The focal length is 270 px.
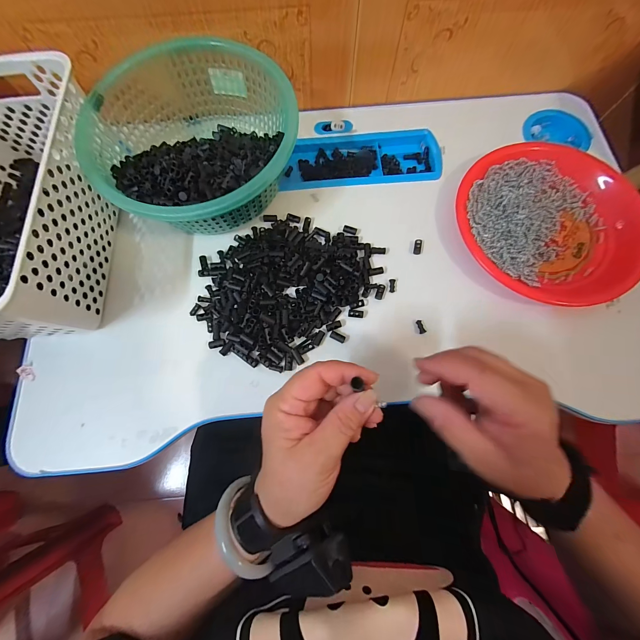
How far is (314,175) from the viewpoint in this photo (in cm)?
40.2

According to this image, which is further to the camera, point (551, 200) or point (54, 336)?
point (551, 200)

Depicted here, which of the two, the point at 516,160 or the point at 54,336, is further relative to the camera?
the point at 516,160

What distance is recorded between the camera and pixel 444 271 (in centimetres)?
34.2

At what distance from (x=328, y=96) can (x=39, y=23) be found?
0.353 metres

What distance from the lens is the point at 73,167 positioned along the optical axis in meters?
0.297

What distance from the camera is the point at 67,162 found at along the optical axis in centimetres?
29.2

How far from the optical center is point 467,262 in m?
0.336

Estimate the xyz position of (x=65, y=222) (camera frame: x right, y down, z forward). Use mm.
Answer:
(-262, -100, 283)

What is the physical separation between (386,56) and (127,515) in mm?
1699

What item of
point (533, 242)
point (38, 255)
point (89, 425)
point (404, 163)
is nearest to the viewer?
point (38, 255)

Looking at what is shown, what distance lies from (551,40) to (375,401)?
1.810 ft

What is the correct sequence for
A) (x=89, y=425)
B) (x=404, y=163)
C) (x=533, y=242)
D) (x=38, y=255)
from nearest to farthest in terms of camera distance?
(x=38, y=255)
(x=89, y=425)
(x=533, y=242)
(x=404, y=163)

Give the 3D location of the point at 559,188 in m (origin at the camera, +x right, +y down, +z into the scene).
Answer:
(0.327, -0.179, 0.374)

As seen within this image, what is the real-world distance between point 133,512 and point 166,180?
1474mm

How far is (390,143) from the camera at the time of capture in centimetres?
41.7

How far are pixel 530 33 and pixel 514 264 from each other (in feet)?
1.052

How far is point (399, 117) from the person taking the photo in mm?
430

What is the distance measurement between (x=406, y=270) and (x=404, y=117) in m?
0.270

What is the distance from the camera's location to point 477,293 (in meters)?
0.323

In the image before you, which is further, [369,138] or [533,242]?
[369,138]

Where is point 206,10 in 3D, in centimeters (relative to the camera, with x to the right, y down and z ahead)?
(-13.1, -35.8, 31.7)

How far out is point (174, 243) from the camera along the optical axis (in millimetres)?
364
